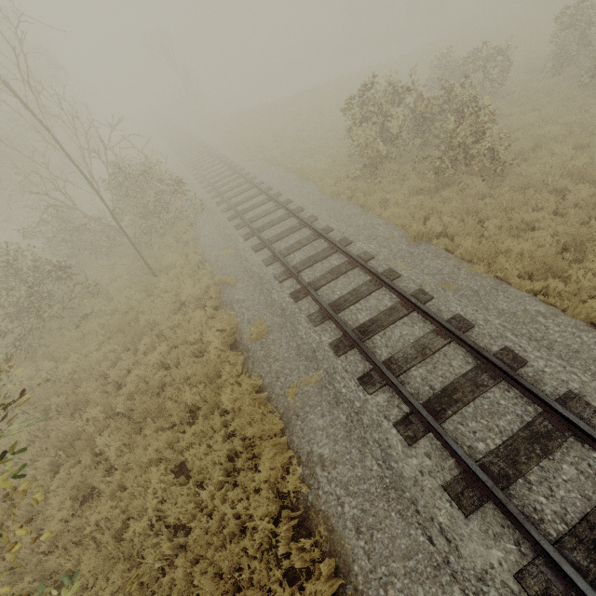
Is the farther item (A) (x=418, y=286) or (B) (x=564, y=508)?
(A) (x=418, y=286)

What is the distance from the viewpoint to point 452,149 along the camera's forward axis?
980 centimetres

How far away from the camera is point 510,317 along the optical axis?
5.89 m

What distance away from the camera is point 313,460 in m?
5.07

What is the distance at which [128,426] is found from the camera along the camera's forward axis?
263 inches

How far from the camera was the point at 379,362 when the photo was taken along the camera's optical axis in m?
5.55

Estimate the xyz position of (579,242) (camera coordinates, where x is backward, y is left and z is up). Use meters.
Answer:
(-6.73, -6.36, 1.25)

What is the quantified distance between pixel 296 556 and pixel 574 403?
470 cm

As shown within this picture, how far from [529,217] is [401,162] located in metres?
6.28

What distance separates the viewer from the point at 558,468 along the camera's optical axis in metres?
3.98

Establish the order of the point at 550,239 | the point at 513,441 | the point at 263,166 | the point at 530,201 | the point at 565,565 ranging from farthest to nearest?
the point at 263,166, the point at 530,201, the point at 550,239, the point at 513,441, the point at 565,565

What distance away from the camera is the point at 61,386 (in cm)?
872

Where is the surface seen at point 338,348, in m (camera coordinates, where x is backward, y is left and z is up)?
(-6.24, -0.85, -1.06)

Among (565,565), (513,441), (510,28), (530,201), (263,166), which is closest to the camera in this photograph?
(565,565)

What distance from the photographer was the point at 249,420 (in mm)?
5512

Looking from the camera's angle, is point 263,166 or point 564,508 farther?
point 263,166

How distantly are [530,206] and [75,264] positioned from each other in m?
17.4

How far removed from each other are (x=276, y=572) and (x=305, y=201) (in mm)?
10744

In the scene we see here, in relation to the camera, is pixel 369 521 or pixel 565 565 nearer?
pixel 565 565

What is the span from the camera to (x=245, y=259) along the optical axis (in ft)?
32.6
